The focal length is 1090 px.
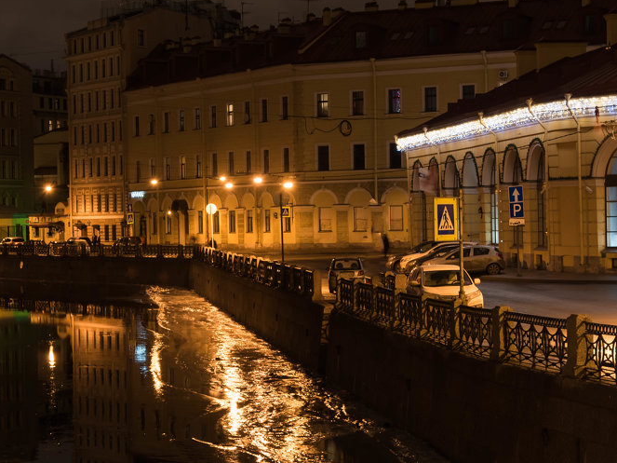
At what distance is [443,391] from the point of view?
19.9 metres

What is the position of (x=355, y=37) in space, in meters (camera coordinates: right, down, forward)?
(2.96, -12.16, 68.76)

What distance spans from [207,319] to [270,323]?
906 centimetres

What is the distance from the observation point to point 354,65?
67499 mm

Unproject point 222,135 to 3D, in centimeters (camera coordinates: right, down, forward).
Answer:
(-590, -661, 7473)

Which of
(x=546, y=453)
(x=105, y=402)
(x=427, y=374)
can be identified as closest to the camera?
(x=546, y=453)

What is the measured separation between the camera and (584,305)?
2649cm

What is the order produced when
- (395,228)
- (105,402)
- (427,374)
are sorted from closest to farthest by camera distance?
(427,374) → (105,402) → (395,228)

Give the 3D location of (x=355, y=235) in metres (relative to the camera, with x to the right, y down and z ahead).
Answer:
(2.88, 0.23, 66.94)

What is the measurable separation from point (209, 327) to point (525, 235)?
12739 millimetres

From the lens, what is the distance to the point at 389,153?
67.1 meters

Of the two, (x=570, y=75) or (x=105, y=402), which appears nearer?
(x=105, y=402)

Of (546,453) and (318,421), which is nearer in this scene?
(546,453)

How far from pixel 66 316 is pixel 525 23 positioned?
32573 mm

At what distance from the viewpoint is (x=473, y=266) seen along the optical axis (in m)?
38.8

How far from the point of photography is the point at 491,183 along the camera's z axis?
45976 mm

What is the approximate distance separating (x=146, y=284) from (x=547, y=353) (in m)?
49.8

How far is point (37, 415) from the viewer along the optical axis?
83.3ft

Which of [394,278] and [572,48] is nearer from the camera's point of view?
[394,278]

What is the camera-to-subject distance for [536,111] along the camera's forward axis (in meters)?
37.8

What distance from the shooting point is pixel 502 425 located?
680 inches

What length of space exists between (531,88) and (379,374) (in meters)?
22.8

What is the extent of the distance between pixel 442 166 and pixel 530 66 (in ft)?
20.9
